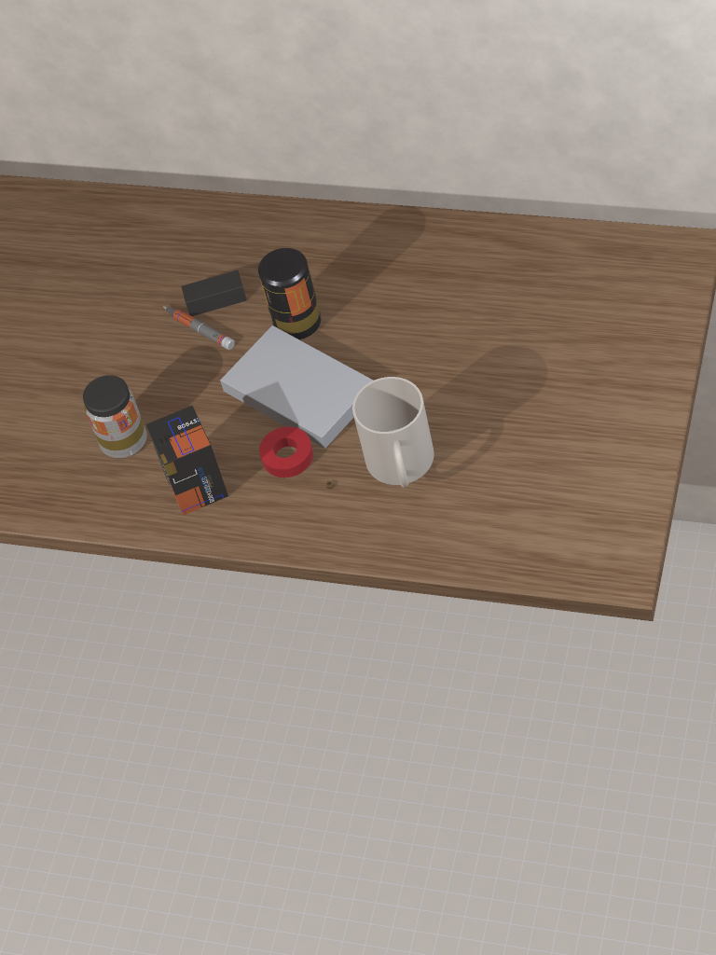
**Is the box at 296,385 less than 2 meters away from where the picture was taken? (yes/no)**
No.

**How far is point 591,673 from me, looking through this camera, in metres? Roughly is fine. Digits only.**
3.7

**What depth would a depth sensor at the camera report for the jar at 114,416, in metres? Roughly is fine. Digits only.**
3.0

**Which is farther away in this picture, point 379,431 or point 672,889?**
point 672,889

**Give the depth of the marker at 201,327 relative to the camera. (Unit: metres) Roughly is fine. Digits only.**
3.1

**Guess how far point 293,20 is from the lens. (Unit: metres) Roughly is fine. Digits only.**
3.1

**I'd like the distance from the camera to point 204,439. (Unit: metres) Roughly is fine. Digits only.**
2.9

